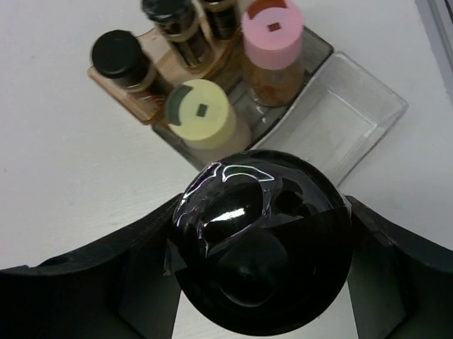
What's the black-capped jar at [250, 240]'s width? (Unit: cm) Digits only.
6.3
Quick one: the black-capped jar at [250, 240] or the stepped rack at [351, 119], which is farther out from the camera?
stepped rack
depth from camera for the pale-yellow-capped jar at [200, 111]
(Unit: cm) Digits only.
23.6
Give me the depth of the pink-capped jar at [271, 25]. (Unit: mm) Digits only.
245
